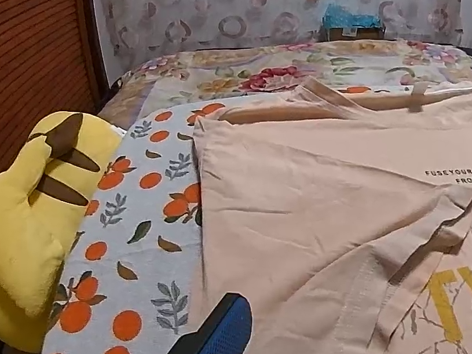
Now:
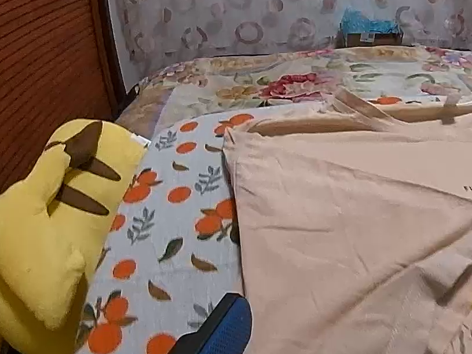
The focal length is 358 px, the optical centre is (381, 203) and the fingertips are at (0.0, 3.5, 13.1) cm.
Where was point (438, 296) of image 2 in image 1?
[390, 275]
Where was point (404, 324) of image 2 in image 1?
[354, 301]
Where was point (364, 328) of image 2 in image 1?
[313, 304]
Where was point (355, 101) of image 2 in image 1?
[323, 90]
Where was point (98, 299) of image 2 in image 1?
[71, 280]
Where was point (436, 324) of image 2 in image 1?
[387, 302]
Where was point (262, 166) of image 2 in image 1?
[228, 151]
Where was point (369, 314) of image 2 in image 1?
[318, 290]
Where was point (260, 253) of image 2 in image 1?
[220, 233]
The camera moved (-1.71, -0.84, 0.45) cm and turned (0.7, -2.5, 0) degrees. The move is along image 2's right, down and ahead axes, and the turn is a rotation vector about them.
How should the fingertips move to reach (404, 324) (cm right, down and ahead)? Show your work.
Match in image 1: (354, 301)
Lens distortion: small
With the camera's turn undone = (354, 301) rotated by (-0.7, 2.5, 0) degrees = (370, 305)
Parallax in x = 370 - 404 = -34 px
Pixels from centre = 370 - 381 = -11 px
Depth = (focal length · move right - pixels from centre · move ahead) / parallax = (358 · (-1.71) - (-11) · 0.45) / (-34) = (-612.18 - (-4.95)) / (-34) = -607.23 / (-34) = 17.9 cm
Right of the camera ≈ 1.2 cm
Down from the camera ≈ 6.3 cm
Offset = (right, down, depth) - fingertips = (1.2, 6.3, 17.9) - (0.0, 3.5, 13.1) = (1.2, 2.8, 4.8) cm
If I closed now, would that point be between the fingertips? no
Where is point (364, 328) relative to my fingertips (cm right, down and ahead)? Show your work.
Match in image 1: (313, 304)
Lens distortion: small
With the camera's turn undone = (313, 304) rotated by (-0.7, 2.5, 0) degrees = (329, 308)
Parallax in x = 329 - 364 = -35 px
Pixels from centre = 329 - 381 = -52 px
Depth = (focal length · move right - pixels from centre · move ahead) / parallax = (358 · (-1.71) - (-52) · 0.45) / (-35) = (-612.18 - (-23.4)) / (-35) = -588.78 / (-35) = 16.8 cm
Right of the camera ≈ -0.8 cm
Down from the camera ≈ 6.2 cm
Offset = (right, down, depth) - fingertips = (-0.8, 6.2, 16.8) - (0.0, 3.5, 13.1) = (-0.8, 2.7, 3.7) cm
If I closed now, would that point be between the fingertips? no
